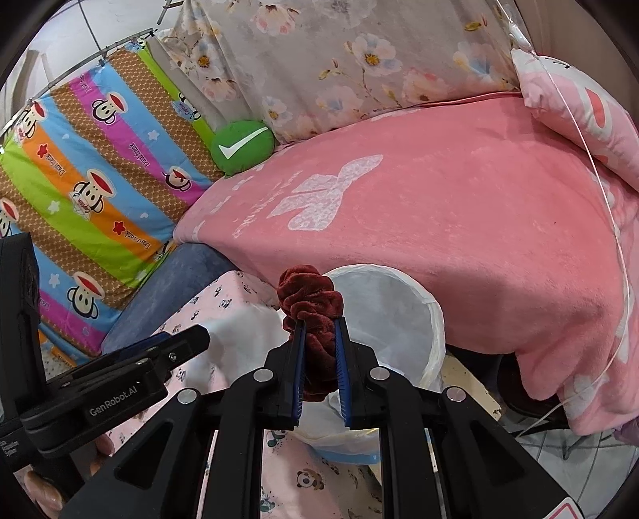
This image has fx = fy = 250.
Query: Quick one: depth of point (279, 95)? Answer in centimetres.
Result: 88.5 centimetres
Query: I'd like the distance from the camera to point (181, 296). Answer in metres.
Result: 0.776 metres
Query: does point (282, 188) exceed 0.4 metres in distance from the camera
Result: yes
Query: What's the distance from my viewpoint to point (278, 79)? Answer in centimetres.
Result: 80.6 centimetres
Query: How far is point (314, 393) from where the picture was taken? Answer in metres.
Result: 0.107 metres
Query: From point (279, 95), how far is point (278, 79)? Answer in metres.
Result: 0.085 metres
